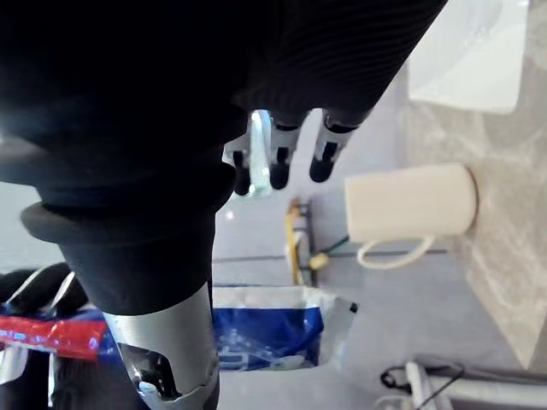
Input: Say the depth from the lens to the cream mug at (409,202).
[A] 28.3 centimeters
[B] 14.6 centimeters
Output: [A] 28.3 centimeters
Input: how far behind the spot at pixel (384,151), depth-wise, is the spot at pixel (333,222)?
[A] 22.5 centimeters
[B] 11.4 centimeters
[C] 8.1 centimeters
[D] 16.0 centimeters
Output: [B] 11.4 centimeters
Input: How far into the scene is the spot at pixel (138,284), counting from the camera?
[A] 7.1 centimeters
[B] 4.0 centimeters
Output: [A] 7.1 centimeters
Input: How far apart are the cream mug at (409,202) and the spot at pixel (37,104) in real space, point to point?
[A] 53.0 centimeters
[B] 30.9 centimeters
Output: [B] 30.9 centimeters
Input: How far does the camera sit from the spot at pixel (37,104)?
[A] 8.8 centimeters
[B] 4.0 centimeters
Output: [B] 4.0 centimeters
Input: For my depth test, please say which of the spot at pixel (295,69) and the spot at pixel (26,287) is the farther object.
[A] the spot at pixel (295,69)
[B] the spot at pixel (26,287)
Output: [B] the spot at pixel (26,287)
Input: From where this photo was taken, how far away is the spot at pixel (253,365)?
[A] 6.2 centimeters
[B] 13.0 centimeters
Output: [B] 13.0 centimeters
